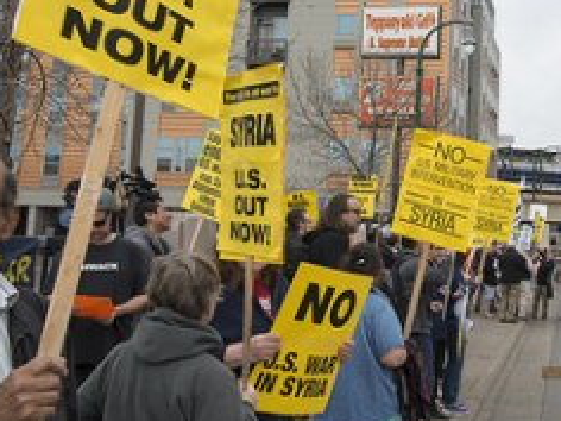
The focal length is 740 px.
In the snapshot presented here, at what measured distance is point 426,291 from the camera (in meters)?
6.62

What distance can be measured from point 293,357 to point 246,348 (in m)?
0.61

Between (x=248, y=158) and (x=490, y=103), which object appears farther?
(x=490, y=103)

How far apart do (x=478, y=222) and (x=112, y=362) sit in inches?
333

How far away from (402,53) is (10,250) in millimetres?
25302

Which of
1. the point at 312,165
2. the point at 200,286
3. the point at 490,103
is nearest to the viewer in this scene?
the point at 200,286

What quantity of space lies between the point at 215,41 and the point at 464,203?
4004 mm

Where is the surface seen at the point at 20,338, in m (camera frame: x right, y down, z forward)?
(-0.64, 0.32, 2.00)

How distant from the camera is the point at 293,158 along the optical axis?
35917 millimetres

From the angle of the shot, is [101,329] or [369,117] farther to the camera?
[369,117]

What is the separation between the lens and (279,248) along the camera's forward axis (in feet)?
11.5

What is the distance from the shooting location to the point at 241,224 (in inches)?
138

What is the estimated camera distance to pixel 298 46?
127 ft

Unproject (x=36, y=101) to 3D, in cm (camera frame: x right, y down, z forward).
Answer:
(-279, -129, 924)

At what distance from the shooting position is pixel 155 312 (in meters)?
2.65

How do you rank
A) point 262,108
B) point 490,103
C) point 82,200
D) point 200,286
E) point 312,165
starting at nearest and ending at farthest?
1. point 82,200
2. point 200,286
3. point 262,108
4. point 312,165
5. point 490,103

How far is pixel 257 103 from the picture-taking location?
3.52m

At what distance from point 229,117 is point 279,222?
22.2 inches

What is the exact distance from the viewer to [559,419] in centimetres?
807

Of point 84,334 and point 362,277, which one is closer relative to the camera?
point 362,277

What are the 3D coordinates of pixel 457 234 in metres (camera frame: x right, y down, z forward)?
(1.54, 0.20, 6.18)

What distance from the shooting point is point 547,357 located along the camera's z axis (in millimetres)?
13019

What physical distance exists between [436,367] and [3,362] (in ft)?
21.5
